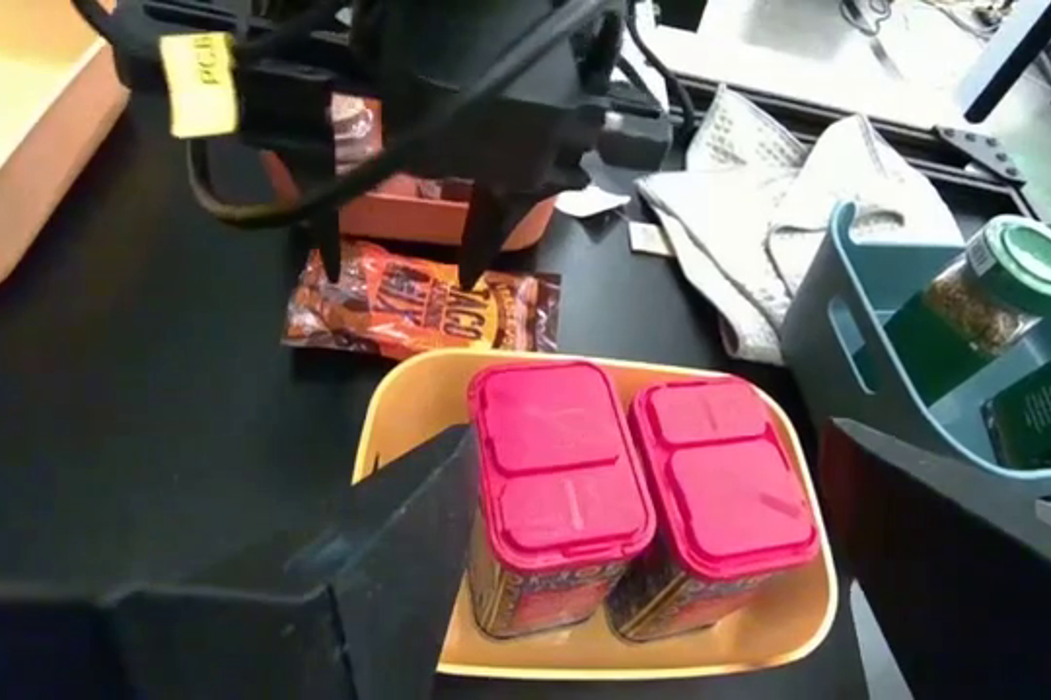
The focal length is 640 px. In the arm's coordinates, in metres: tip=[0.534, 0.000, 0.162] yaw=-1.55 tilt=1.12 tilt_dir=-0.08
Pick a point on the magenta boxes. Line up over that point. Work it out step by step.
Magenta boxes: at (553, 485)
Spot straight below the gripper: (538, 663)
Gap right in the picture: about -0.005 m, ignoring height (the point only appears right of the landing spot because of the viewpoint)
Gap up in the picture: about 0.034 m
Picture right, in the arm's axes = (cos(yaw), sin(yaw)) = (cos(-1.55), sin(-1.55)) = (0.021, -1.000)
Picture up, in the arm's axes = (-sin(yaw), cos(yaw)) = (1.000, 0.021)
Move = gap right * picture right + gap up * picture up = -0.005 * (0.021, -1.000) + 0.034 * (1.000, 0.021) = (0.034, 0.006) m
New position = tip + move = (0.534, 0.000) + (0.034, 0.006) = (0.568, 0.006) m
Distance to move = sqrt(0.034^2 + 0.006^2) = 0.035 m
Lined up before the move (within 0.02 m)? 0.035 >= 0.02, so no
